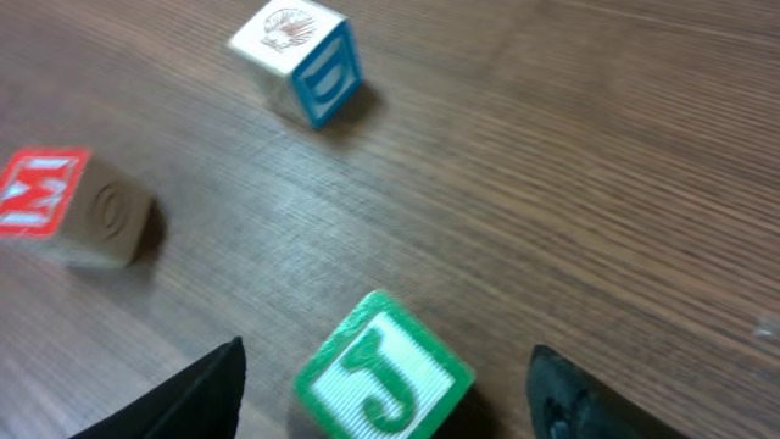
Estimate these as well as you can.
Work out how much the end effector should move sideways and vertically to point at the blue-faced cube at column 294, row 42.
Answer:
3.1 cm left and 7.0 cm up, then it's aligned.
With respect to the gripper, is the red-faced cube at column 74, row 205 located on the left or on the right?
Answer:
Pretty sure it's left.
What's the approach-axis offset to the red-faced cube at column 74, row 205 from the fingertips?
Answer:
Estimated 3.8 cm.
